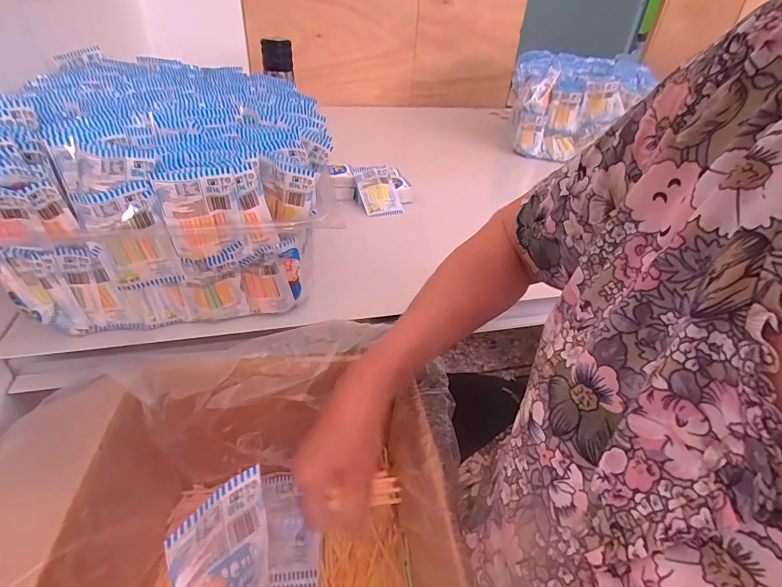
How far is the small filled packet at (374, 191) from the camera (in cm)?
74.5
